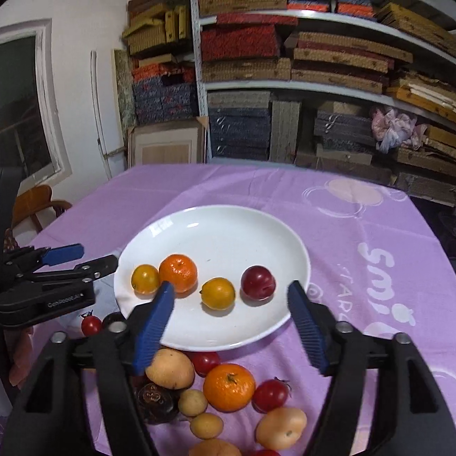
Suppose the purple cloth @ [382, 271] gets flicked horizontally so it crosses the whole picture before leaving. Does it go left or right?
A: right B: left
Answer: B: left
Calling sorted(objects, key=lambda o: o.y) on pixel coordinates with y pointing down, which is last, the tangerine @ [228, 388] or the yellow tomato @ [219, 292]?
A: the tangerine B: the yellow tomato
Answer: A: the tangerine
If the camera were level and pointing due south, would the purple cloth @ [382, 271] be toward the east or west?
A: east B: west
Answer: B: west
